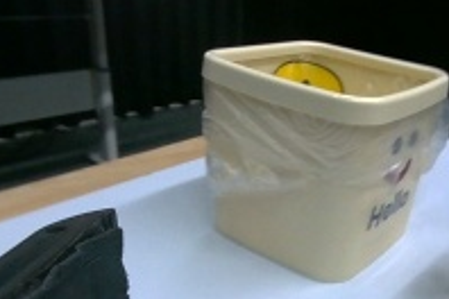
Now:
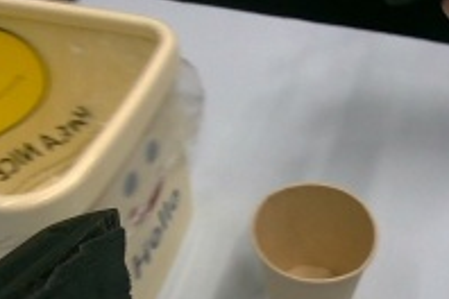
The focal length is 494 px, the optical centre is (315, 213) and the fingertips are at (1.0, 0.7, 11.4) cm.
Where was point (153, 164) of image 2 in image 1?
[410, 147]
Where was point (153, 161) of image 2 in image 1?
[410, 146]
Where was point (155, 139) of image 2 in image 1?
[418, 130]
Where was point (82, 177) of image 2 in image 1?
[377, 103]
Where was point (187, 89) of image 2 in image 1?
[443, 118]
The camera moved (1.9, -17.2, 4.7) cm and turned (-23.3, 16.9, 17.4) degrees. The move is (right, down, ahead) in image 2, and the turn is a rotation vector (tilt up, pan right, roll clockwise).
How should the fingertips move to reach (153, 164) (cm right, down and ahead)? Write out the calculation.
Match in image 1: (410, 147)
Lens distortion: small
With the camera's turn undone = (410, 147) rotated by (23.3, -16.9, -17.4) degrees = (204, -87)
Shift in y = -87 - 164 = -251 px
Pixels from centre = -87 - 213 = -300 px
Depth = (focal length × move down - pixels from centre × move ahead) / shift = (494 × (-17.2) - (-300) × 4.7) / (-251) = (-8496.8 - (-1410)) / (-251) = -7086.8 / (-251) = 28.2 cm
Right of the camera = (x - centre x) × depth / focal length = (153 - 315) × 28.2 / 494 = -9.2 cm
Down from the camera = (y - centre y) × depth / focal length = (164 - 213) × 28.2 / 494 = -2.8 cm
Offset = (right, down, depth) - fingertips = (-9.2, -2.8, 28.2) - (1.0, 0.7, 11.4) = (-10.2, -3.5, 16.8) cm
Between the fingers? no
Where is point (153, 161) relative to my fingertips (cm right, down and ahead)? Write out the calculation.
Match in image 1: (410, 146)
Lens distortion: small
With the camera's turn undone = (410, 146) rotated by (23.3, -16.9, -17.4) degrees = (204, -88)
Shift in y = -88 - 161 = -249 px
Pixels from centre = -88 - 213 = -301 px
Depth = (focal length × move down - pixels from centre × move ahead) / shift = (494 × (-17.2) - (-301) × 4.7) / (-249) = (-8496.8 - (-1414.7)) / (-249) = -7082.1 / (-249) = 28.4 cm
Right of the camera = (x - centre x) × depth / focal length = (153 - 315) × 28.4 / 494 = -9.3 cm
Down from the camera = (y - centre y) × depth / focal length = (161 - 213) × 28.4 / 494 = -3.0 cm
Offset = (right, down, depth) - fingertips = (-9.3, -3.0, 28.4) - (1.0, 0.7, 11.4) = (-10.3, -3.7, 17.0) cm
Between the fingers? no
